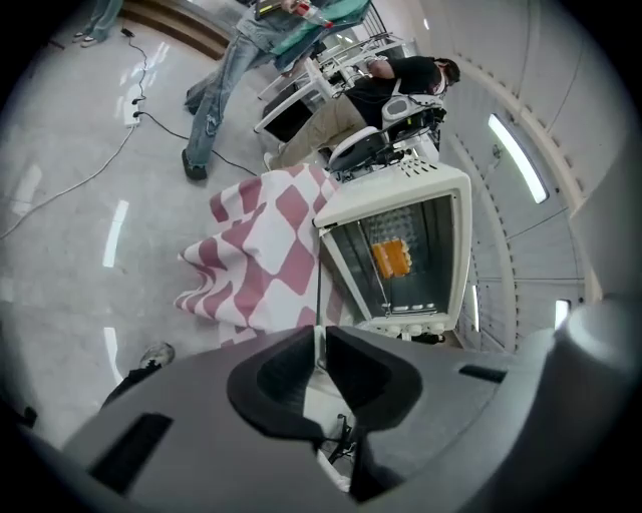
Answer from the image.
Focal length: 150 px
| farther from camera (pixel (397, 223) vs pixel (307, 223)) | Pixel (397, 223) |
| camera-to-pixel (323, 205) distance | 36.2cm |
| pixel (271, 184) depth (from camera) | 23.8cm |
| 3D distance between pixel (307, 223) and pixel (394, 189) | 16.6cm |
| Euclidean distance pixel (323, 205) to pixel (414, 165) | 22.4cm |
| measured depth of pixel (394, 189) | 20.4cm |
| pixel (414, 165) distance to camera | 25.2cm |
